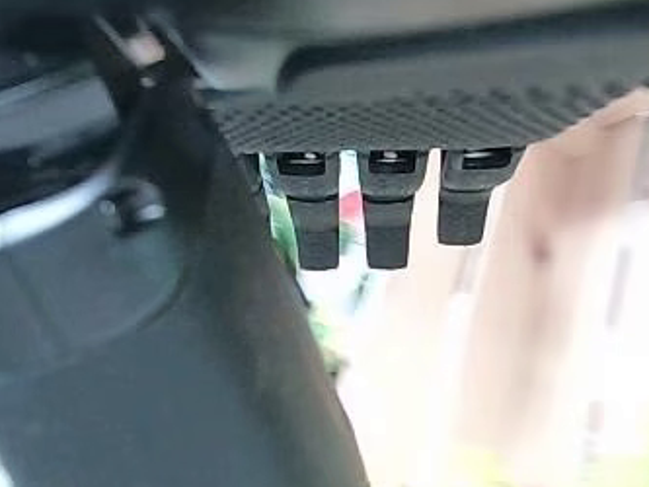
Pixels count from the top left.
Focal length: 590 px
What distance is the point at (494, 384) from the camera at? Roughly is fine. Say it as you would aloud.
Fifteen inches.
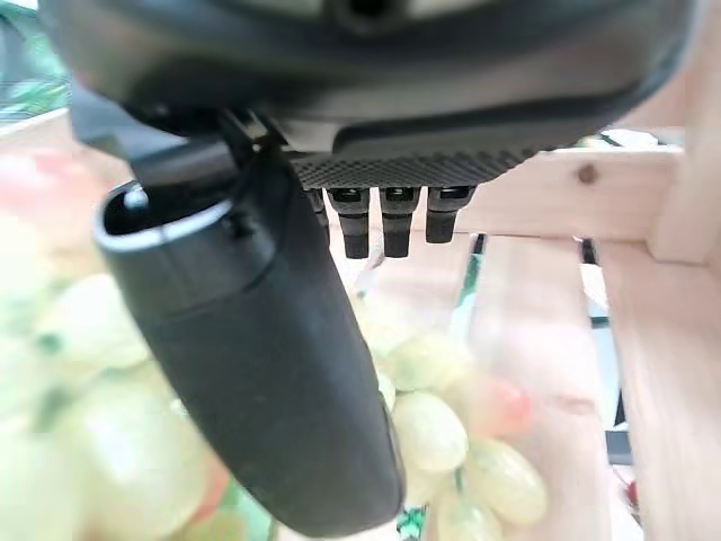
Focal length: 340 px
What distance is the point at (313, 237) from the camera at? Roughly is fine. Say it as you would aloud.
Three inches.
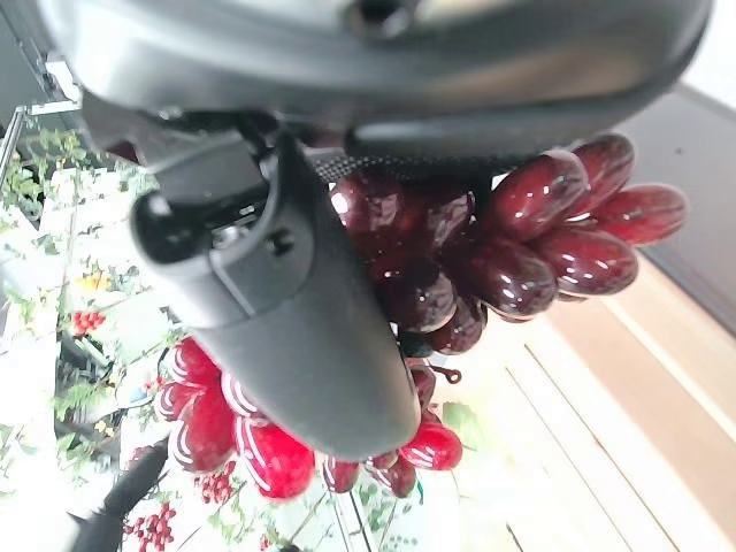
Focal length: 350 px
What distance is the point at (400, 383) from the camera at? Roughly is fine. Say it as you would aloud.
Three inches.
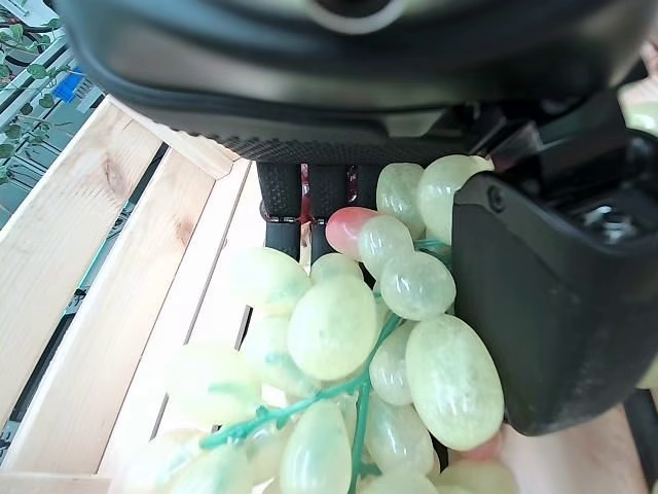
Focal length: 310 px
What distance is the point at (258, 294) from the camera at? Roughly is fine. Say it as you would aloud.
Four inches.
